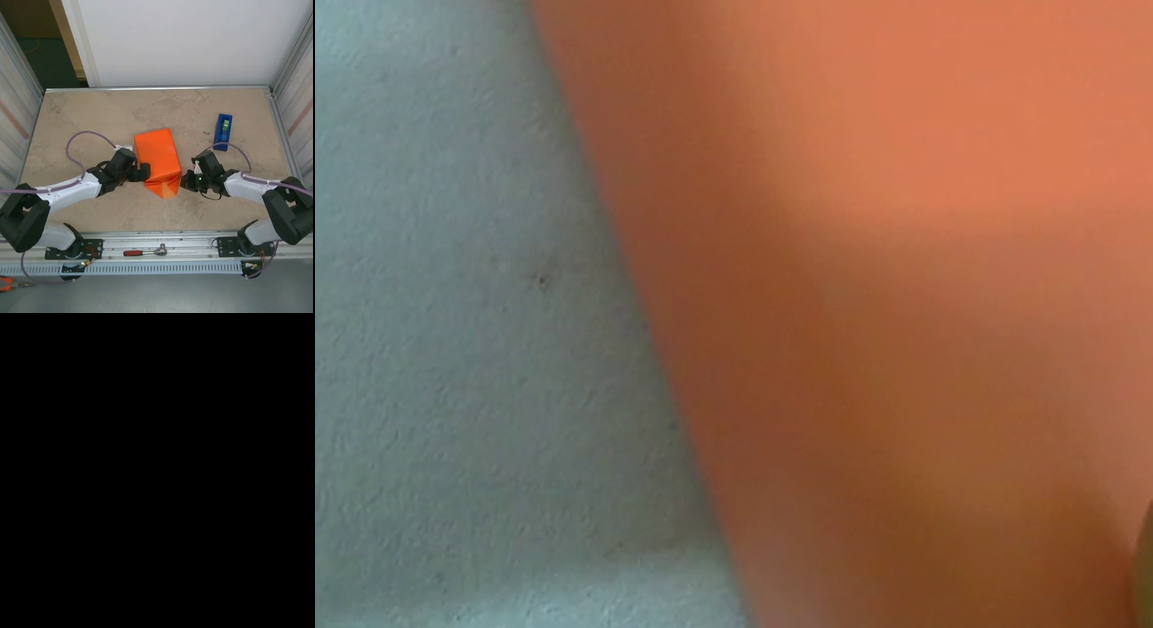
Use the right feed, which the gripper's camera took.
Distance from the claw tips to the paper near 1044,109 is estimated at 64mm.
